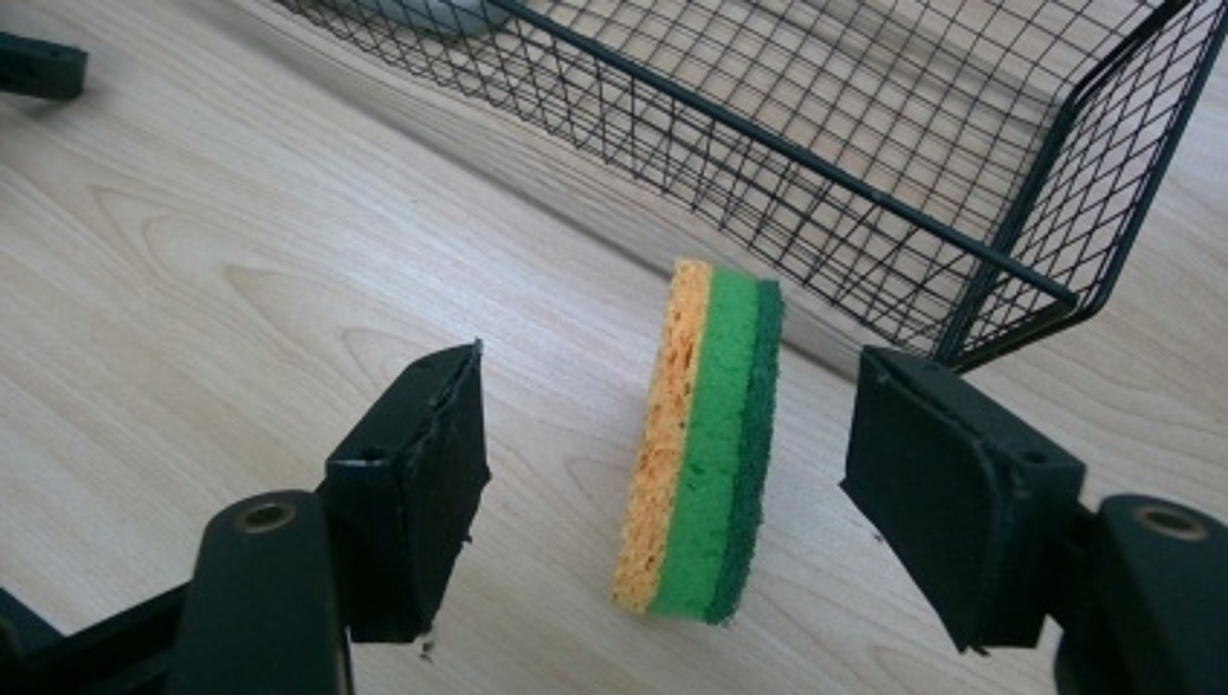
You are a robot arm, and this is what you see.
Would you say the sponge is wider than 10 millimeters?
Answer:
Yes
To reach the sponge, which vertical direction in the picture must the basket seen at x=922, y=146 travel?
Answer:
Down
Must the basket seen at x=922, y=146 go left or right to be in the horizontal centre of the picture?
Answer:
Left
